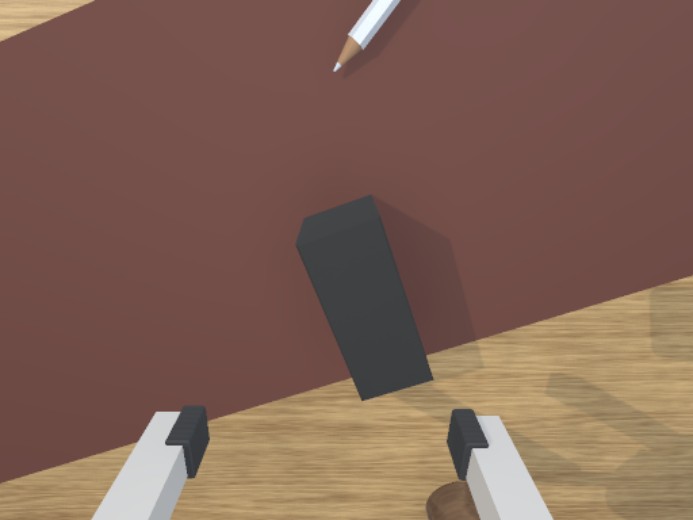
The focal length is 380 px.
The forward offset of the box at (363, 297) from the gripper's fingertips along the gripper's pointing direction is 0.042 m.
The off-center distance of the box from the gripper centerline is 0.013 m right.
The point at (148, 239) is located 0.128 m from the end effector's fingertips.
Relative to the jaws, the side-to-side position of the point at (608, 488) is 0.185 m right.
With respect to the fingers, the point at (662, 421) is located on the right.
